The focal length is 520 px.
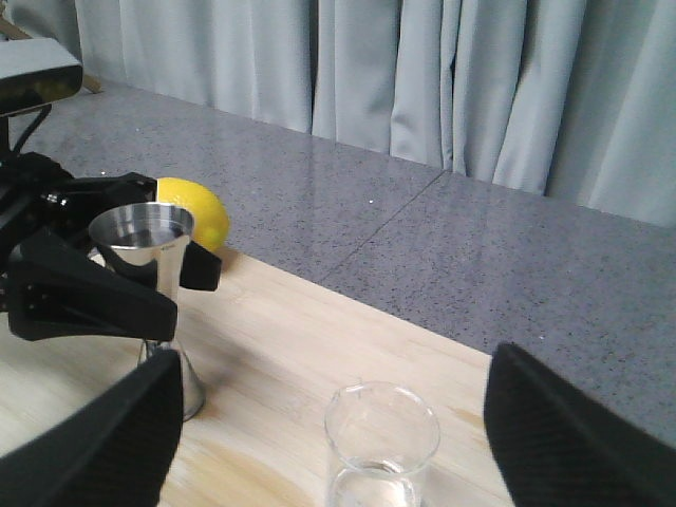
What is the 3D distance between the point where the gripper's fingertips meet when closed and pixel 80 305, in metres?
0.17

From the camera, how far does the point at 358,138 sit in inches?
27.42

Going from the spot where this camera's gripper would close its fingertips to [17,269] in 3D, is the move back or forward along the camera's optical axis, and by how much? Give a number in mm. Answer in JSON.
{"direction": "forward", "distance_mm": 106}

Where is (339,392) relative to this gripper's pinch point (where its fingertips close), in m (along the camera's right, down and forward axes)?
(-0.002, 0.051, 0.170)

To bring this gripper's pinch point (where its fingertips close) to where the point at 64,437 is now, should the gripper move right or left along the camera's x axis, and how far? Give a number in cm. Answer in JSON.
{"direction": "left", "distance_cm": 4.2}

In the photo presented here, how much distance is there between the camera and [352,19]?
61.9cm

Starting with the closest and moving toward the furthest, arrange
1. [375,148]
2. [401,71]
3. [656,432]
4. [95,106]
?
[656,432] → [401,71] → [375,148] → [95,106]

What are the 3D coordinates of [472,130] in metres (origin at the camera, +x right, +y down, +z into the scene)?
(0.155, -0.133, 0.614)

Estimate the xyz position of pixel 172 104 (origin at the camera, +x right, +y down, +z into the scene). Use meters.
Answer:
(-0.264, -0.216, 0.811)

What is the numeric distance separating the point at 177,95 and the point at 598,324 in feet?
2.29

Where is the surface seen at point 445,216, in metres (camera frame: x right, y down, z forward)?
(0.109, -0.028, 0.547)

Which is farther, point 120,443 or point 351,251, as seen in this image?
point 351,251

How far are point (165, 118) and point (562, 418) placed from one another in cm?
75.9

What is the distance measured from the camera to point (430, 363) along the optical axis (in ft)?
1.10

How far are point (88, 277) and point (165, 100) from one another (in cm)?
66.4

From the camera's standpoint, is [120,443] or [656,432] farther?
[656,432]

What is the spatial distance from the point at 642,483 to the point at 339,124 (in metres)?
0.66

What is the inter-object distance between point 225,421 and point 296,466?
0.161 ft

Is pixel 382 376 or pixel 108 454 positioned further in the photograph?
pixel 382 376

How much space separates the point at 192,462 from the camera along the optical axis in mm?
269

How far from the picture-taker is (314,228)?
1.672 ft

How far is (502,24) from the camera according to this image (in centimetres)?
55.1

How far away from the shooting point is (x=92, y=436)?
78 mm

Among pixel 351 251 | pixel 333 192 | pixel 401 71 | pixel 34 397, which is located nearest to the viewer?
pixel 34 397

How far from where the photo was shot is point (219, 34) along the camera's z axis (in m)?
0.76

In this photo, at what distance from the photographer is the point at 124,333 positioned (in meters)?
0.24
